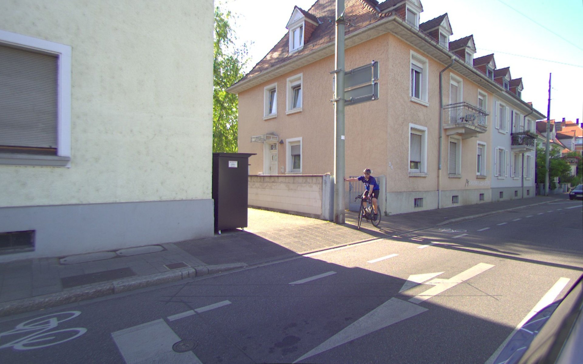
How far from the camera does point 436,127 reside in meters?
14.8

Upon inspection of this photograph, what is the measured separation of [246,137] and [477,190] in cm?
1479

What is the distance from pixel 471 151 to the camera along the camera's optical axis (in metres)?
17.7

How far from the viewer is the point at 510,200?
67.8 ft

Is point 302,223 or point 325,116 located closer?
point 302,223

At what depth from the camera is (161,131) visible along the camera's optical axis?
6.48 meters

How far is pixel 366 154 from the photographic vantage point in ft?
42.3

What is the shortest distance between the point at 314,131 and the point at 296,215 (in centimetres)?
594

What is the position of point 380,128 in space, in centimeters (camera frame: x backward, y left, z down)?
(-1237, -381, -200)

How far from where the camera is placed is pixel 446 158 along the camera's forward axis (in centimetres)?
1561

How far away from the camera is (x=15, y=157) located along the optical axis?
4.86 m

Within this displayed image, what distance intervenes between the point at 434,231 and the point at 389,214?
2.86 meters

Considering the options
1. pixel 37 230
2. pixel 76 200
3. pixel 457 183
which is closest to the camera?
pixel 37 230

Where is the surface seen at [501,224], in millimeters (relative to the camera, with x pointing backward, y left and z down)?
(-10593, -7525, 1544)

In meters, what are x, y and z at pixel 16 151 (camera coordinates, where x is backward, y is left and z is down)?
(-5.07, 4.57, -0.44)

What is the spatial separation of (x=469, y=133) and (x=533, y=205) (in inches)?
252

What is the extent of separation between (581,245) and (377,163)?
661 centimetres

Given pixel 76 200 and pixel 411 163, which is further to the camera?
pixel 411 163

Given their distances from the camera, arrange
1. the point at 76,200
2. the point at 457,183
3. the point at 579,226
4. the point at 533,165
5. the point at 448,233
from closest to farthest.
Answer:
the point at 76,200
the point at 448,233
the point at 579,226
the point at 457,183
the point at 533,165

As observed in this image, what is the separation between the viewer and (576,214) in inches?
546

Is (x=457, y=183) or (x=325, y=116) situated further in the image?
(x=457, y=183)

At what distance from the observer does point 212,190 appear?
24.8 ft

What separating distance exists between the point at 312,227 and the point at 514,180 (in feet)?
75.3
